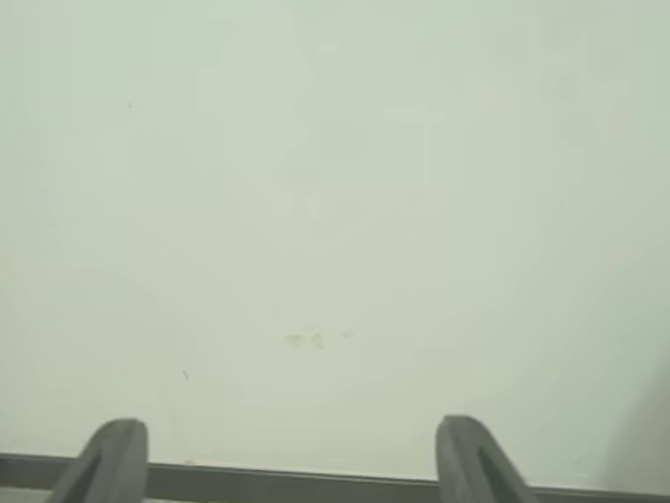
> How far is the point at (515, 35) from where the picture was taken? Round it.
about 0.51 m
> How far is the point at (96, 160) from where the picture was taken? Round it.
about 0.63 m
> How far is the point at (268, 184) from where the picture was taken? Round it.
about 0.60 m
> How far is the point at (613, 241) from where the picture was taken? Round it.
about 0.54 m
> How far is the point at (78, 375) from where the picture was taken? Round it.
about 0.73 m
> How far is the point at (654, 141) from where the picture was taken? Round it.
about 0.51 m
